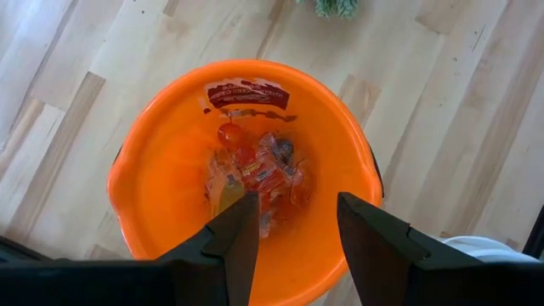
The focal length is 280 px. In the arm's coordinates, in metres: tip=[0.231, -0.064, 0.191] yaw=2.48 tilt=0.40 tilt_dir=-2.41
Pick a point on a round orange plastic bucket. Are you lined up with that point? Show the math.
Round orange plastic bucket: pixel (287, 104)
Going straight down, the gripper lands at: (275, 183)
Error right in the image: about 0.008 m
Error up in the image: about 0.065 m
Image right, in the arm's axes = (cos(yaw), sin(yaw)) = (cos(2.48), sin(2.48)) = (-0.789, 0.614)
Image up, in the arm's axes = (-sin(yaw), cos(yaw)) = (-0.614, -0.789)
Move = error right * image right + error up * image up = 0.008 * (-0.789, 0.614) + 0.065 * (-0.614, -0.789) = (-0.046, -0.046) m
New position = tip + move = (0.231, -0.064) + (-0.046, -0.046) = (0.185, -0.110) m
Length of the move = sqrt((-0.046)^2 + (-0.046)^2) = 0.065 m
Lined up (within 0.02 m)? 0.065 >= 0.02, so no
